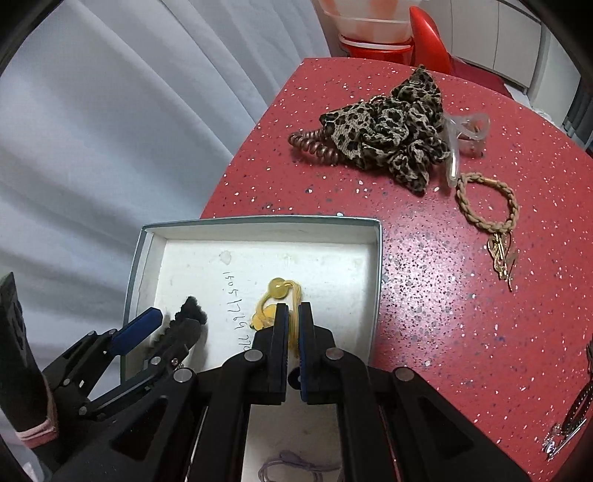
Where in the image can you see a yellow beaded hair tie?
(280, 292)

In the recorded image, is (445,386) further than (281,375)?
Yes

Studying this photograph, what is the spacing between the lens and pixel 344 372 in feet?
0.21

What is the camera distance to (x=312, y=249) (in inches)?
6.16

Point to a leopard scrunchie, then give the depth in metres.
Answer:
(389,129), 0.131 metres

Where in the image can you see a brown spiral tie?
(311, 147)

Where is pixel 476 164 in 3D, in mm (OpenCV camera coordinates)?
(155, -74, 132)

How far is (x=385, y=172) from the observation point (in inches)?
6.21

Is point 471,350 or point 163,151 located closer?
point 471,350

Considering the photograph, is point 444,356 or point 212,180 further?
point 212,180

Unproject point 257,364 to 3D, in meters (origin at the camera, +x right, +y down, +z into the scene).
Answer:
(-0.011, 0.038, 0.071)

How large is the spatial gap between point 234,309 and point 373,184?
0.463 ft

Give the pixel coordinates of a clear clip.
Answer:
(467, 129)

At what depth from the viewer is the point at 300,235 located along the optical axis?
0.15 metres

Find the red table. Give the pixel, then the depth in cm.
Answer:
(444, 315), 11.8 cm

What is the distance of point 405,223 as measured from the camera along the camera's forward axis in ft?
0.47

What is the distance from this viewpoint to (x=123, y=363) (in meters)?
0.16

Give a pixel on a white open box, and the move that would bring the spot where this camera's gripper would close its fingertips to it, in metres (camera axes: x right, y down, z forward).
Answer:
(259, 230), offset (-0.022, -0.052, 0.027)

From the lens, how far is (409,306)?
0.13 metres

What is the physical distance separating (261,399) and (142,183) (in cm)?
37.3

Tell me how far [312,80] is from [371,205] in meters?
0.20

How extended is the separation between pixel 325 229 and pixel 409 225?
2.40 inches

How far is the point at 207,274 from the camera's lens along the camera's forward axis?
18.2 cm
